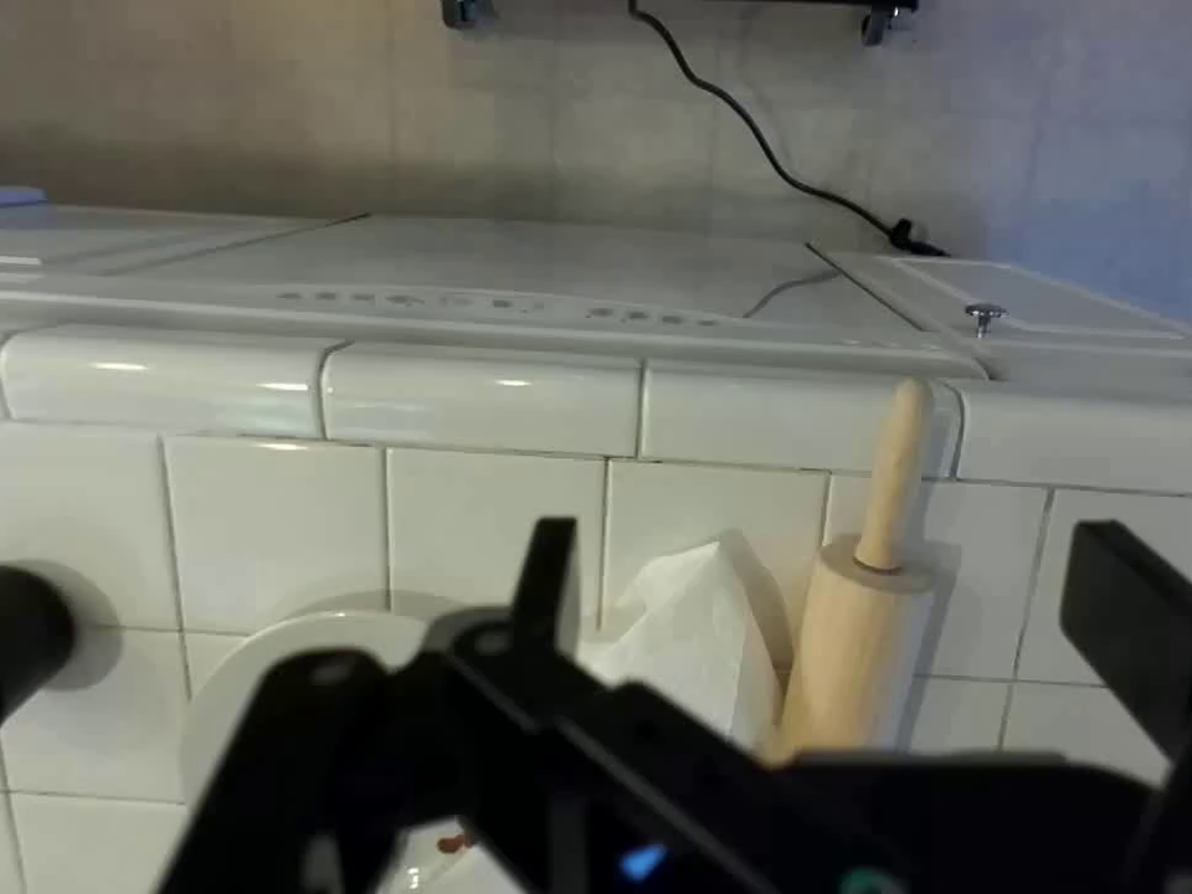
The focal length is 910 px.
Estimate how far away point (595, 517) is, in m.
0.465
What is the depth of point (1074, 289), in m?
0.983
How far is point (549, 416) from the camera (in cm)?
44.8
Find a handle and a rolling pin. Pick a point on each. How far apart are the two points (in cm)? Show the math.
Handle: pixel (898, 451), depth ≈ 42.2 cm
Rolling pin: pixel (866, 612), depth ≈ 43.1 cm
Difference in the image plane ≈ 7.8 cm
Depth difference = 43.1 − 42.2 = 0.9 cm
Straight-line distance = √(difference in the image plane² + depth difference²) = √(7.8² + 0.9²) = 7.9 cm
